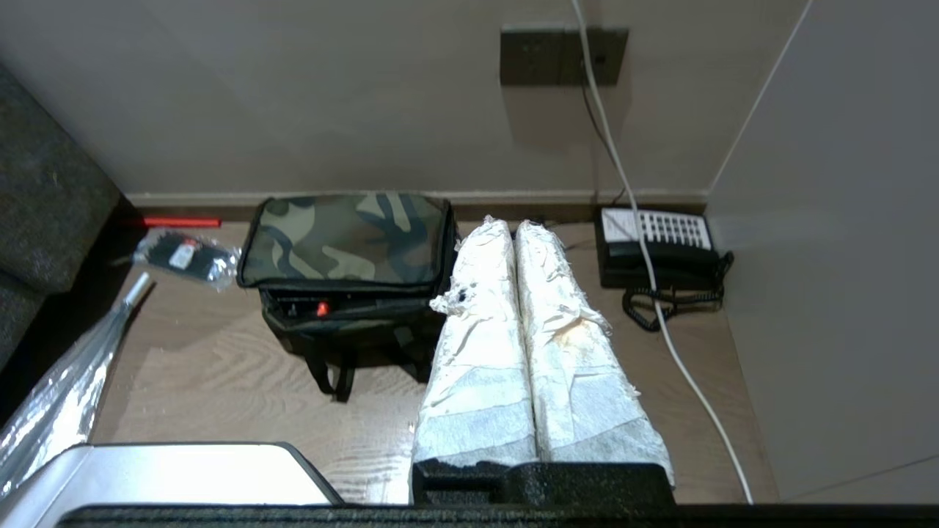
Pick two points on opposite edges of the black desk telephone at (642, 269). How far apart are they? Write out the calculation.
Actual span ≈ 21.8 cm
Edges: (599, 265), (722, 278)
Span in pixels = √((722 − 599)² + (278 − 265)²) = 124 px
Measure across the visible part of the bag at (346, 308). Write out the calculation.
Actual span ≈ 34.6 cm
Edges: (346, 195), (346, 400)
Span in pixels = 400 − 195 = 205 px
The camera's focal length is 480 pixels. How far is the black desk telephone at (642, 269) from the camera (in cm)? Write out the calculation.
Depth = focal length × actual span ÷ span in pixels = 480 × 21.8 ÷ 124 = 84.4 cm
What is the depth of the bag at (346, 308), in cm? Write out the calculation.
Depth = focal length × actual span ÷ span in pixels = 480 × 34.6 ÷ 205 = 81.0 cm
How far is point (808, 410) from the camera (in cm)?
62.3
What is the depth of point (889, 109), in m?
0.494
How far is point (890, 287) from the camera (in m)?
0.492
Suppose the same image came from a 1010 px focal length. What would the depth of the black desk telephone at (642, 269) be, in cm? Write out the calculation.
Depth = focal length × actual span ÷ span in pixels = 1010 × 21.8 ÷ 124 = 177.6 cm
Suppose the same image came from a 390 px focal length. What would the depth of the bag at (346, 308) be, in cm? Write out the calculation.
Depth = focal length × actual span ÷ span in pixels = 390 × 34.6 ÷ 205 = 65.8 cm
